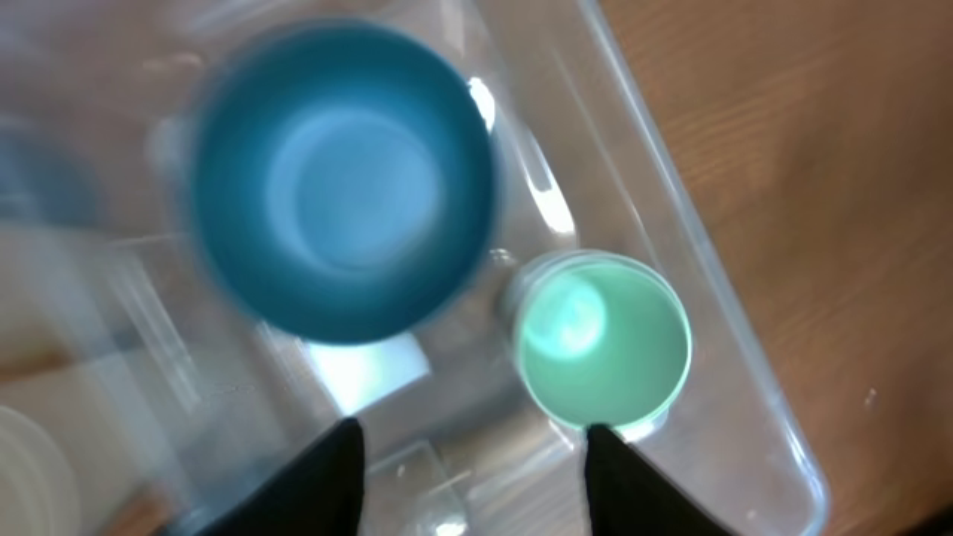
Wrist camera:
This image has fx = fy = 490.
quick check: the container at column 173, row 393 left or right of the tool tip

left

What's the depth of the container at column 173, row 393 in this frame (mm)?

345

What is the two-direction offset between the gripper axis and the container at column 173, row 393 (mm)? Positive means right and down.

-219, 160

